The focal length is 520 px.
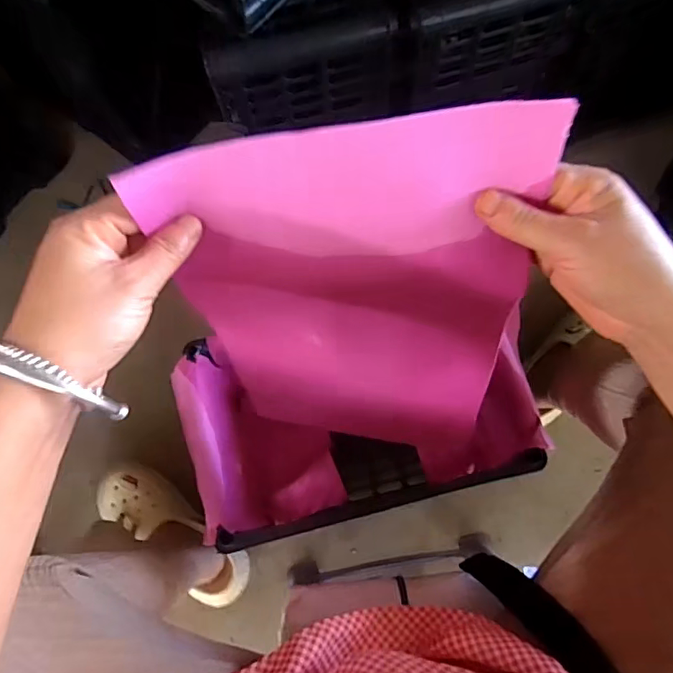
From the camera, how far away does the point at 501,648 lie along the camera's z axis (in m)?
0.383

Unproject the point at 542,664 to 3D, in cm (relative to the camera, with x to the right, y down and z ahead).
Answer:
(14.5, 23.1, 36.6)

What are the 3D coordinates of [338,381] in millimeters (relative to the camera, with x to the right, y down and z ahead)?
(2, 44, 508)

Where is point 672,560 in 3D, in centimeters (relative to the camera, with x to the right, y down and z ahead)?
(24.0, 16.0, 37.1)

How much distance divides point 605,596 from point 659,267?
264mm

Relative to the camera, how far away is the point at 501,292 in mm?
354

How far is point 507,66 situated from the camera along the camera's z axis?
71.0 cm

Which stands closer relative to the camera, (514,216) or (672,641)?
(514,216)

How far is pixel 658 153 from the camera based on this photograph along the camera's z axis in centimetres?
100.7

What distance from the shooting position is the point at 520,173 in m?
0.282

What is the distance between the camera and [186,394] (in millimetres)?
663

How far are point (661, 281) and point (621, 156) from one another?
90.7cm

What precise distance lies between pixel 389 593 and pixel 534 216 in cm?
41.9

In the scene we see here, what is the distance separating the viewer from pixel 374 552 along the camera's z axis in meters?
0.775

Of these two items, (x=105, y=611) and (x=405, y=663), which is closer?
(x=405, y=663)

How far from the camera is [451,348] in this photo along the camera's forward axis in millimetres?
434

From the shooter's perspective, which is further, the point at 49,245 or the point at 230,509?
the point at 230,509

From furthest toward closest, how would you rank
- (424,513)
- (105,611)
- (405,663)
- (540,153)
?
1. (424,513)
2. (105,611)
3. (405,663)
4. (540,153)

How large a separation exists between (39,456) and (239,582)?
0.571 m

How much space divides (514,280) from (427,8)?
42.8 centimetres

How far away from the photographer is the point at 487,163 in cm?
27.6

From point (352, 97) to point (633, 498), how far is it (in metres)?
0.568

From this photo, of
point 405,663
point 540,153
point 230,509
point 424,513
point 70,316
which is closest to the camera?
point 70,316
